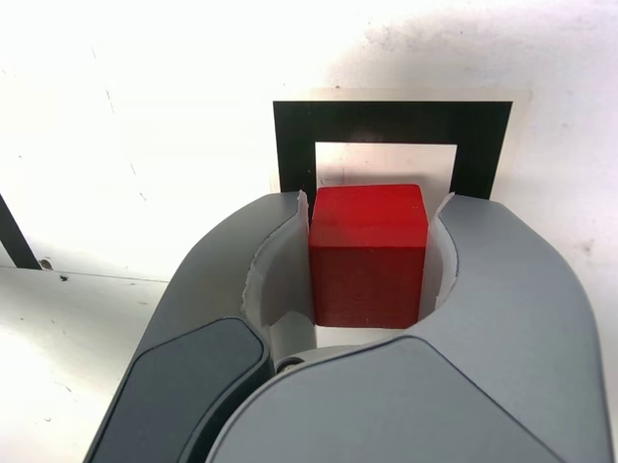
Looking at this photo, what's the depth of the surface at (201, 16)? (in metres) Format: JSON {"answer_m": 0.151}
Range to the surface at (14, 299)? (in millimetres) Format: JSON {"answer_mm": 274}
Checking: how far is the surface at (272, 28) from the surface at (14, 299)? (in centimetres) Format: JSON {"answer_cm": 26.9}
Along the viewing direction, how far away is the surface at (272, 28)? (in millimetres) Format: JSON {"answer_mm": 150}
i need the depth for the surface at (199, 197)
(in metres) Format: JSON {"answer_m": 0.199}
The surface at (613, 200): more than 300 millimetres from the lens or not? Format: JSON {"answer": false}
